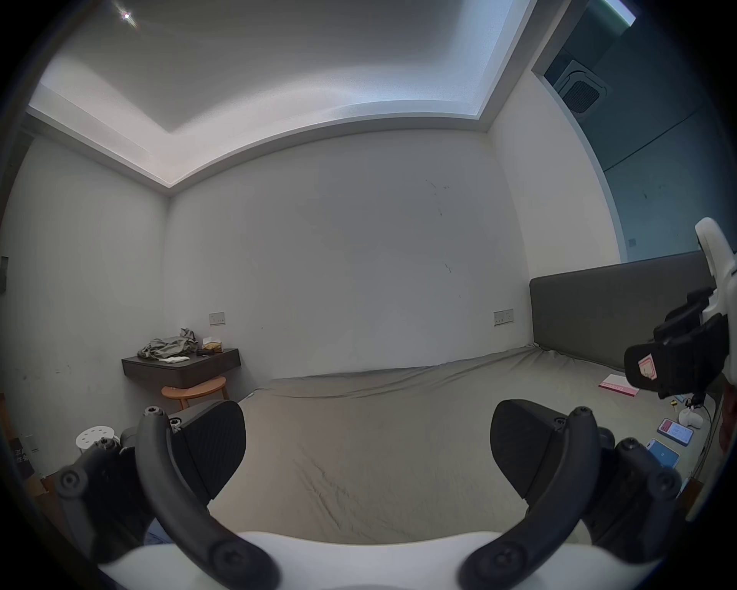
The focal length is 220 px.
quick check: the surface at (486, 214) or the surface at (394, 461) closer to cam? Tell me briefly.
The surface at (394, 461), I think.
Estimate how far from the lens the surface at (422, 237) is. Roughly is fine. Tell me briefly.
Close to 1.4 metres.
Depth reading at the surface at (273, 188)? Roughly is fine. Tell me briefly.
1.5 metres, roughly.
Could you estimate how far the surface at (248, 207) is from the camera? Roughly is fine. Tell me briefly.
Close to 1.5 metres.
